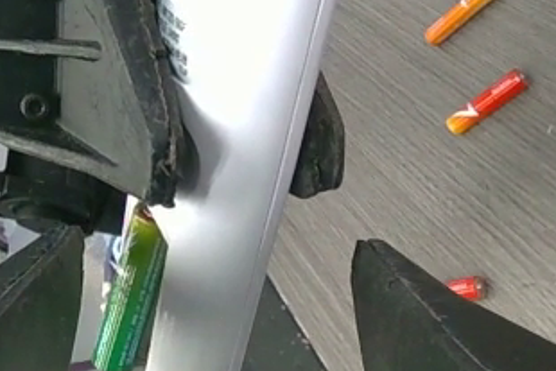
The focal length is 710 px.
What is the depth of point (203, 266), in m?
0.132
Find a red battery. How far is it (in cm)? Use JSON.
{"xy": [515, 81], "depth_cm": 32.7}
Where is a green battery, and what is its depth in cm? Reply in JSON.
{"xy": [131, 300], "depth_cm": 15.2}
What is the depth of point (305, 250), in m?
0.428
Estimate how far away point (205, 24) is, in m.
0.118
